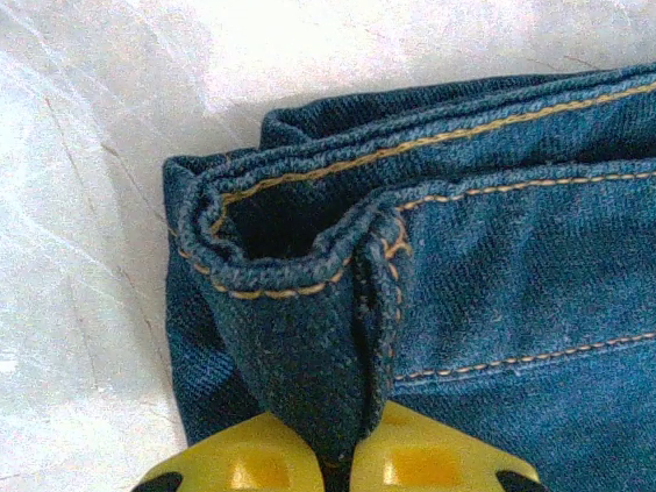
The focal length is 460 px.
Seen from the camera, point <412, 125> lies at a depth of 3 inches.
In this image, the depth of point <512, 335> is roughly 4 inches.
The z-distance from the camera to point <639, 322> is 5 inches.
